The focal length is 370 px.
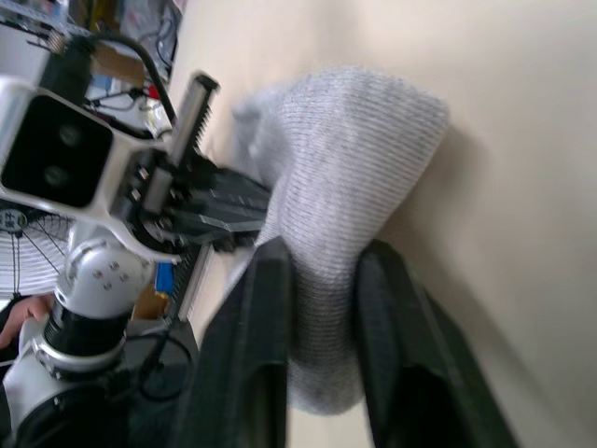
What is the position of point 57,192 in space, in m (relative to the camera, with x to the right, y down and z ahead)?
(-0.103, -0.012, 0.154)

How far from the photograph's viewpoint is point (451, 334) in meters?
0.07

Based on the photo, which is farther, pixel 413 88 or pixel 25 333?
pixel 25 333

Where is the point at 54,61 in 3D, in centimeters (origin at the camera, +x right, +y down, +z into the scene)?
(-10.8, -7.1, 16.0)

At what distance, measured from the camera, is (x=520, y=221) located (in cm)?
7.8

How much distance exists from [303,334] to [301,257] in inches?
0.70

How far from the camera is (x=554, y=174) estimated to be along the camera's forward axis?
74 mm

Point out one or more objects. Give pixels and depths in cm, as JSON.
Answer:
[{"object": "socks", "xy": [345, 178], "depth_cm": 7.9}]

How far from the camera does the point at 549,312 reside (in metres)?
0.07

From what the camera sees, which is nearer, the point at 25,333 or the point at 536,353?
the point at 536,353

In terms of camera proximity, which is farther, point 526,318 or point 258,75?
point 258,75

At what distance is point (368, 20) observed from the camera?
139 millimetres

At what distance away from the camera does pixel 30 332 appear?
32.7cm

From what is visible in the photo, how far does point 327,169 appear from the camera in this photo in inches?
3.17

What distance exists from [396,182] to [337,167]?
0.046ft

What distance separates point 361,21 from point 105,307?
0.842 feet

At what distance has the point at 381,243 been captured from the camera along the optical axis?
8.6 centimetres

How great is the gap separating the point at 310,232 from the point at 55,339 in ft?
0.97
